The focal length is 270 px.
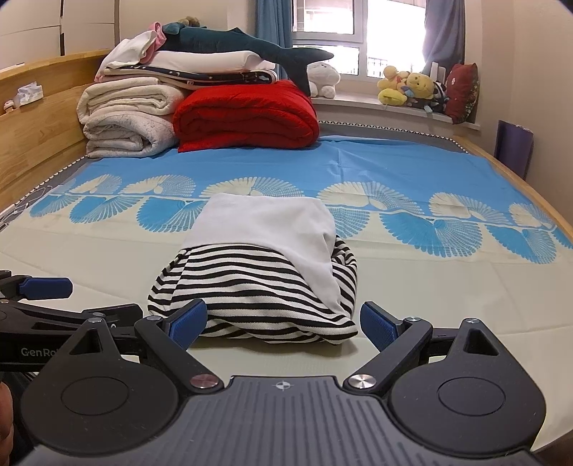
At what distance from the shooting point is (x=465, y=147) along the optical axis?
1132mm

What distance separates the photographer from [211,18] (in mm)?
1099

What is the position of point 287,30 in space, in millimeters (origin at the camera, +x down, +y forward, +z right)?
(-1648, 1610, 19)

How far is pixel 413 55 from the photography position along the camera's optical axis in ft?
5.49

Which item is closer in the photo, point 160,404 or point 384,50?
point 160,404

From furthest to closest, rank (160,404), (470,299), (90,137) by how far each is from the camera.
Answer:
(90,137) > (470,299) > (160,404)

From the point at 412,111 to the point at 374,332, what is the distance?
151.9 centimetres

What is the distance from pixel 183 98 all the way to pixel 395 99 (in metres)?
1.10

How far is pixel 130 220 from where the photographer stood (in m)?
0.60

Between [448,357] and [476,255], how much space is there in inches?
21.26

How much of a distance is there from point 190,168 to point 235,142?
0.25 m

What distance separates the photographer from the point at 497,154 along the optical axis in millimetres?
1029

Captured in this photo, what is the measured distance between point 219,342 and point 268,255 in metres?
0.13

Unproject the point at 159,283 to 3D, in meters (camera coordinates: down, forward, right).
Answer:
(0.060, 0.354, -0.181)

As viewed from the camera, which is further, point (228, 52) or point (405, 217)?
point (228, 52)

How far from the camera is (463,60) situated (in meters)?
1.21

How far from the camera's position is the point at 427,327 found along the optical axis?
83mm

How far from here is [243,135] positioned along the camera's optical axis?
1.00 metres

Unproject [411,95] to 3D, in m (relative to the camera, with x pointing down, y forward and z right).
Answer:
(-0.849, 1.264, 0.732)

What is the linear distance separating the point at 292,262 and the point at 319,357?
131 millimetres

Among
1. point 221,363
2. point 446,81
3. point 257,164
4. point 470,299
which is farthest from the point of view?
point 446,81

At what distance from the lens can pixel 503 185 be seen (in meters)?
0.75

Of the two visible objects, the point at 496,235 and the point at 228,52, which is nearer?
the point at 496,235
